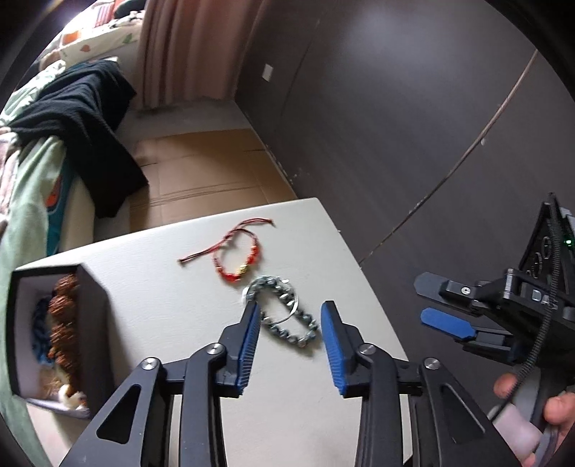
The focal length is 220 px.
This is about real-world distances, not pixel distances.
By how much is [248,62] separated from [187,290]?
146.9 cm

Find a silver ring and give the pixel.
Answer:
(283, 312)

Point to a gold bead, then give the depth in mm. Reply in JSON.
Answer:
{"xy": [242, 269], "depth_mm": 213}

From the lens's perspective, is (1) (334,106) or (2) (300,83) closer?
(1) (334,106)

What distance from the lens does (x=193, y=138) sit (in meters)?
0.968

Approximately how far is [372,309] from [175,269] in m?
0.215

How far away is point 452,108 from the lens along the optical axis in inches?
12.62

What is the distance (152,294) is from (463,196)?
578mm

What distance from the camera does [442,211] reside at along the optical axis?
432 millimetres

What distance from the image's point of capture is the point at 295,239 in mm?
254

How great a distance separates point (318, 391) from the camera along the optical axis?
174mm

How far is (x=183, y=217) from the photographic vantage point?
28.61 inches

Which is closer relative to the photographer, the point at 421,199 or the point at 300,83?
the point at 421,199

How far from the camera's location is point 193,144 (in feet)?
3.089

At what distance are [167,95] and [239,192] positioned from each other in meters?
0.895

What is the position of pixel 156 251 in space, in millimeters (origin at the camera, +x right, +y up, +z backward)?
(-135, -1, -196)

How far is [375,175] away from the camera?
57.9 centimetres

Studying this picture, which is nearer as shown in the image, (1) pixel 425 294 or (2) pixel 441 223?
(1) pixel 425 294

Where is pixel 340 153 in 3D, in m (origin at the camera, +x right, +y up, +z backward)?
(0.168, 0.317, -0.669)
